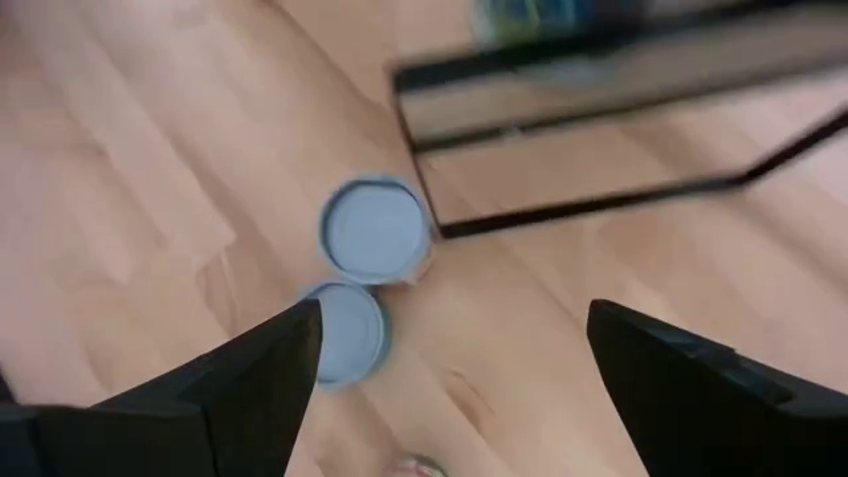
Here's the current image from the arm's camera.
[INFO] the blue-grey lid at x=375, y=224 left/right of gripper: Left.
[INFO] forward reach from the fingertips to the blue-grey lid at x=375, y=224: 0.140 m.
